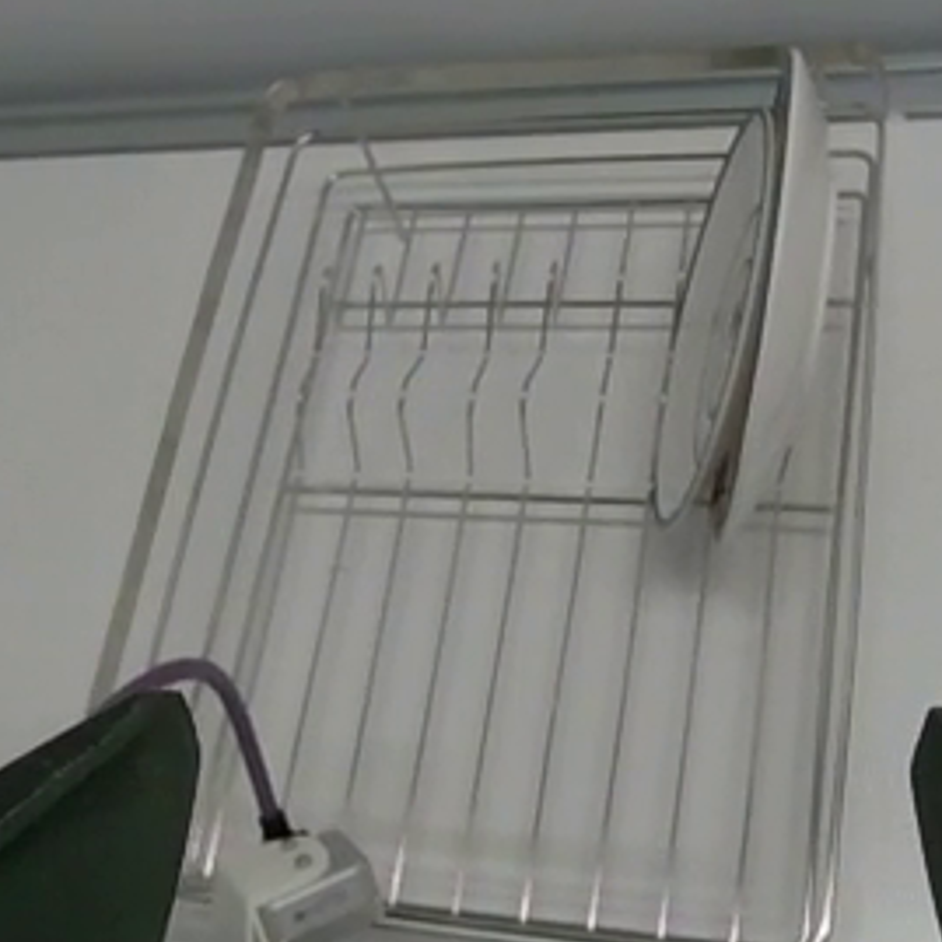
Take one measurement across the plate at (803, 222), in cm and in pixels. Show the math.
True span ≈ 15.8 cm
Edges: (758, 507), (820, 91)
Span in the image = √((820 − 758)² + (507 − 91)²) = 421 px
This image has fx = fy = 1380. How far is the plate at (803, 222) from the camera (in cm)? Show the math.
Depth = focal length × true span / span in the image = 1380 × 15.8 / 421 = 51.8 cm
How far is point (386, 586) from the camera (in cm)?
68.5
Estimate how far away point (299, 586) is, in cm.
69.7
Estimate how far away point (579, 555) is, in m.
0.666
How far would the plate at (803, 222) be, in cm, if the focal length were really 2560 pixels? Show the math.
Depth = focal length × true span / span in the image = 2560 × 15.8 / 421 = 96.1 cm
